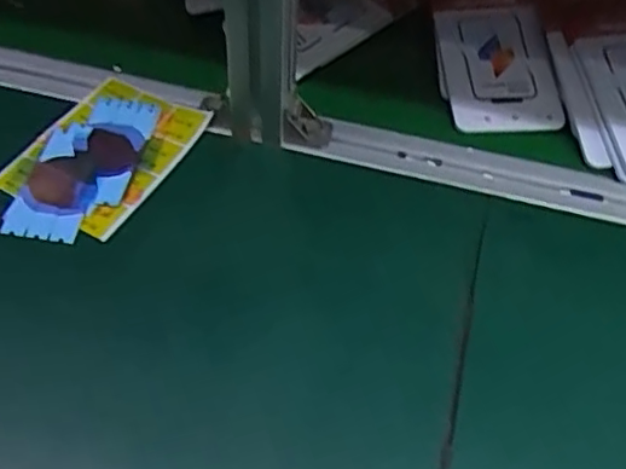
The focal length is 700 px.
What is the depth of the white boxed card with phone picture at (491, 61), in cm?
57.2
